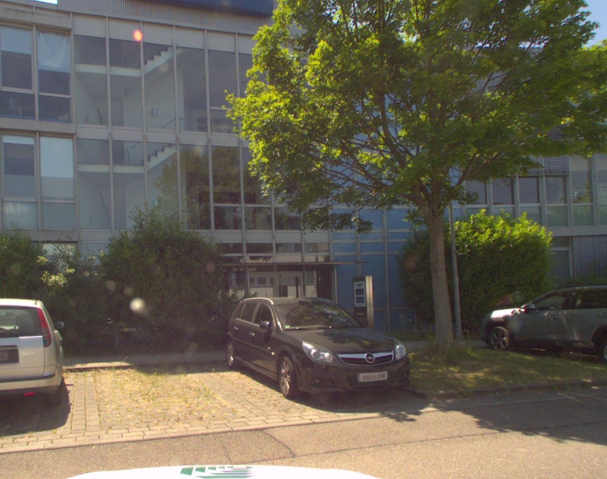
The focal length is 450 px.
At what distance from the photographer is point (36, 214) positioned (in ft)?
44.5

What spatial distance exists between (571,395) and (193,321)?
27.2 ft

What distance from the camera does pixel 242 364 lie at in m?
8.78

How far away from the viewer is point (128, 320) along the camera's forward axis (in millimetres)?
10941

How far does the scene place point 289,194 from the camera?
11.2m

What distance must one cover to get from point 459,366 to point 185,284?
6.63 meters

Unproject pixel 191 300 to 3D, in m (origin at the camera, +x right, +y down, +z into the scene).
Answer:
(-3.04, 1.57, 11.44)

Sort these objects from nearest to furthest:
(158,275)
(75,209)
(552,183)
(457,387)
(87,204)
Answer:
(457,387) → (158,275) → (75,209) → (87,204) → (552,183)

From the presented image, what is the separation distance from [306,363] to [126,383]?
3345mm

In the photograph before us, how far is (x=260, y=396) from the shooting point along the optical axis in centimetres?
657

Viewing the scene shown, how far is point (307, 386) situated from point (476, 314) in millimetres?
10762

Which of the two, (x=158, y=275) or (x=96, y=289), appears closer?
(x=96, y=289)

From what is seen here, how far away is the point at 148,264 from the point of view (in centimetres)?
1103

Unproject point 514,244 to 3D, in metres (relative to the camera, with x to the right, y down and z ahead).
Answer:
(6.30, 0.26, 15.67)

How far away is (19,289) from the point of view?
9.47 metres

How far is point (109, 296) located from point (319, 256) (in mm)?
9626

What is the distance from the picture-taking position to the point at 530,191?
2487 centimetres

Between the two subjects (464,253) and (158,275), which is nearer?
(158,275)

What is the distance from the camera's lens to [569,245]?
2200 centimetres

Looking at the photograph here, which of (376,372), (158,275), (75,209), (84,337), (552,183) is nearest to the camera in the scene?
(376,372)

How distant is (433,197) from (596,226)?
15.4 meters

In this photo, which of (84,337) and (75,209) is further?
(75,209)

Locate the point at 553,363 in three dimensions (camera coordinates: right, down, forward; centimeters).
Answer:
(471, 245, 968)
